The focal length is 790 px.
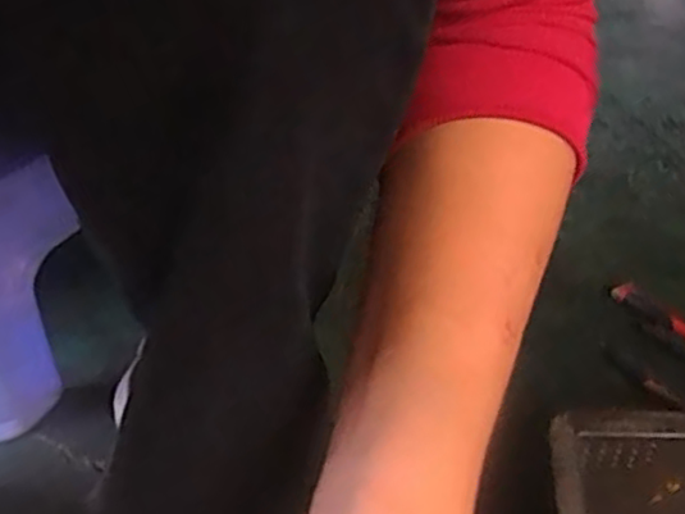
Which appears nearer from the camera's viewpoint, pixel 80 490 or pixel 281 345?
pixel 281 345

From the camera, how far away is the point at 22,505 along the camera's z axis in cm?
48.7

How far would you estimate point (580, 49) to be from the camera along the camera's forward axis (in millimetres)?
270

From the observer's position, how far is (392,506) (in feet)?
0.625

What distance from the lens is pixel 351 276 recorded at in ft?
0.879

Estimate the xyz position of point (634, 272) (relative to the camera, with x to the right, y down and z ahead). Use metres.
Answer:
(0.226, 0.013, 0.584)

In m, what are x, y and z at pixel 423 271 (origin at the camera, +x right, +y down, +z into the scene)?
(0.025, 0.004, 0.234)

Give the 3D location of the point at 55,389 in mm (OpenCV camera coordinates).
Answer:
(-174, 81, 533)

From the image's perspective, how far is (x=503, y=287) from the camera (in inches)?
8.94

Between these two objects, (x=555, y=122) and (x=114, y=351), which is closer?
(x=555, y=122)

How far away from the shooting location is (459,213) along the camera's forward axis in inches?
9.30

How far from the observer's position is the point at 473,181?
0.783ft

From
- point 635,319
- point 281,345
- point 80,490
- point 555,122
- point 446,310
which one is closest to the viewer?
point 446,310

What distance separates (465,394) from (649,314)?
38.2 centimetres

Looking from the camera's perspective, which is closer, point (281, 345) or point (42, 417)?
point (281, 345)

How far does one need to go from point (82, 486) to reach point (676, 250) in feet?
1.461

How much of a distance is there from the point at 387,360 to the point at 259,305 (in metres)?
0.090

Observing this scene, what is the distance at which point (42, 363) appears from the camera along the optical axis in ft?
1.691

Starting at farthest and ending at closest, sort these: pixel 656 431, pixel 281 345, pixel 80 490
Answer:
pixel 80 490, pixel 656 431, pixel 281 345

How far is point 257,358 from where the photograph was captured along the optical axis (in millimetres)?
308

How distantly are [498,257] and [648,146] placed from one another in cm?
55.9

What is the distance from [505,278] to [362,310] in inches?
1.91
